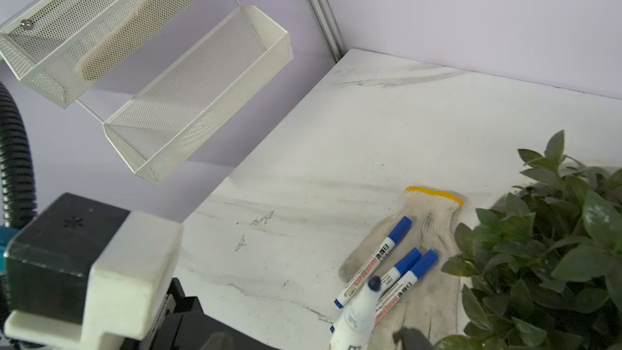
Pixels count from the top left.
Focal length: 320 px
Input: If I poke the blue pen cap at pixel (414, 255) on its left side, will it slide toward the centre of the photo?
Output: No
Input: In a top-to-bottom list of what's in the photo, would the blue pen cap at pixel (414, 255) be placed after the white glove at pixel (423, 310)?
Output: No
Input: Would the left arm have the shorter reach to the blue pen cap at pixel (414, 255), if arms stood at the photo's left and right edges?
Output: No
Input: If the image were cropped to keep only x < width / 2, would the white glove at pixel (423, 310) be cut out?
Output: Yes
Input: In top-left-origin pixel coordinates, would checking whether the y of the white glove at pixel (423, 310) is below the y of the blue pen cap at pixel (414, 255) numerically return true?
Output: No
